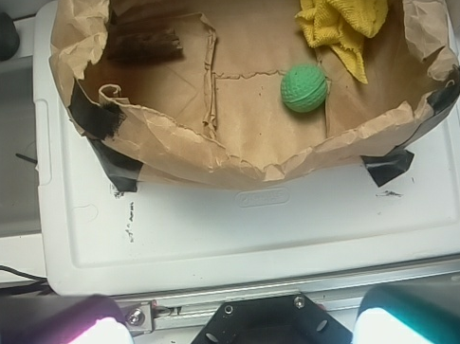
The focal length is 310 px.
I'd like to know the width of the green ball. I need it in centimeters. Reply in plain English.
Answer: In reality, the green ball is 3.9 cm wide.
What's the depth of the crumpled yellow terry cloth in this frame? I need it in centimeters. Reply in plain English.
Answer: The distance between the lens and the crumpled yellow terry cloth is 25.1 cm.
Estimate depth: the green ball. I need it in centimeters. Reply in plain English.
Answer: From the viewpoint of this photo, the green ball is 25.4 cm away.
